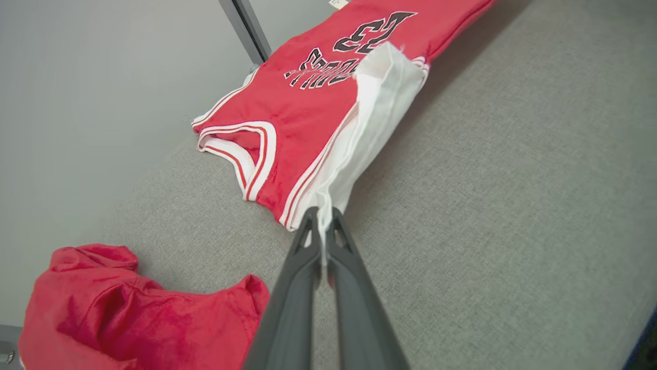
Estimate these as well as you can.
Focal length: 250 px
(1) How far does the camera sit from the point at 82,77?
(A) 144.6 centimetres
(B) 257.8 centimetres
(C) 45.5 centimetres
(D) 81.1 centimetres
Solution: (C) 45.5 centimetres
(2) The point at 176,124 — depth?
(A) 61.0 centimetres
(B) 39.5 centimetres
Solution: (A) 61.0 centimetres
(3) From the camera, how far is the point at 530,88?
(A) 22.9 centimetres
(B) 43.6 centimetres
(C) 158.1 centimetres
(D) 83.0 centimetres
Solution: (A) 22.9 centimetres
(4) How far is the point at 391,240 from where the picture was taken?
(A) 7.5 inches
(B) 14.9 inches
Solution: (A) 7.5 inches
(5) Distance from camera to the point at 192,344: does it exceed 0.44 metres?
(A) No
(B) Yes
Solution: (A) No
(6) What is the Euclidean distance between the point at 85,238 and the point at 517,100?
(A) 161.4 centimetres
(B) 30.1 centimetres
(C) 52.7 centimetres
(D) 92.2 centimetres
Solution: (C) 52.7 centimetres
